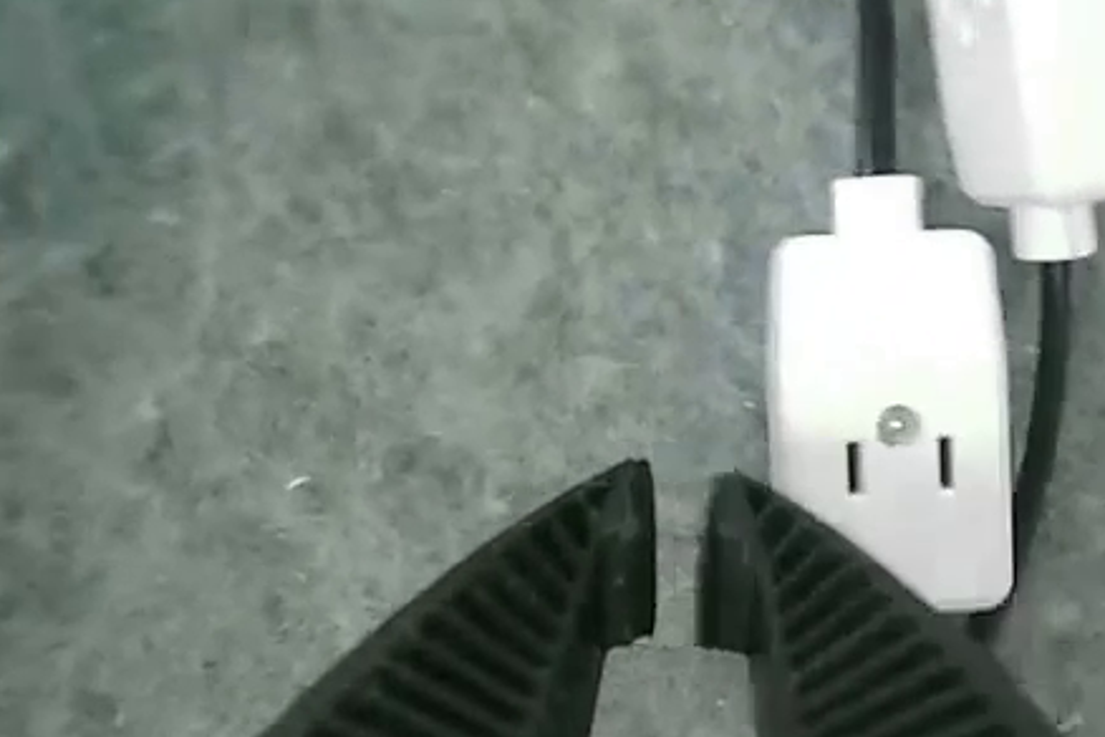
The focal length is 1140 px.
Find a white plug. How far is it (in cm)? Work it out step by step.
Location: (889, 369)
Endpoints: (767, 399), (1004, 390)
Size in the image = √((1004 − 767)² + (399 − 390)²) = 237 px
Real size ≈ 3.1 cm
Distance = focal length × real size / size in the image = 1140 × 3.1 / 237 = 14.9 cm
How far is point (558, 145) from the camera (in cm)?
16.3
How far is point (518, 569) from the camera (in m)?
0.112
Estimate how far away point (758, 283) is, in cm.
16.6
